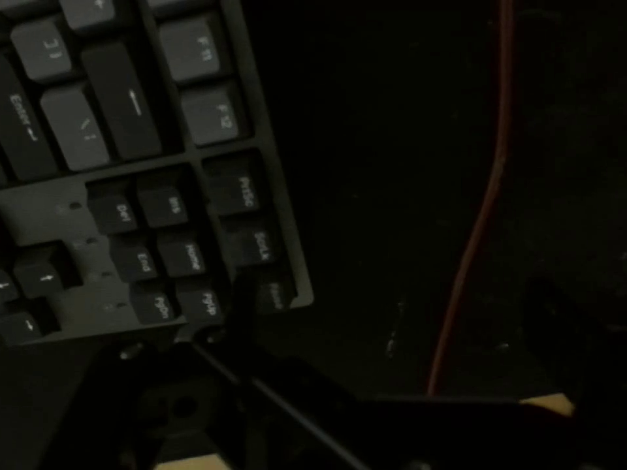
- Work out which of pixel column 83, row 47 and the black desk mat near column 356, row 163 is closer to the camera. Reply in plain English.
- Looking at pixel column 83, row 47 and the black desk mat near column 356, row 163, the camera sits closer to pixel column 83, row 47.
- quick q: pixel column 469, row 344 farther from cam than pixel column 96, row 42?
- Yes.
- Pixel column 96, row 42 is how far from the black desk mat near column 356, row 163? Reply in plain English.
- Straight-line distance, the black desk mat near column 356, row 163 to pixel column 96, row 42: 90 mm.
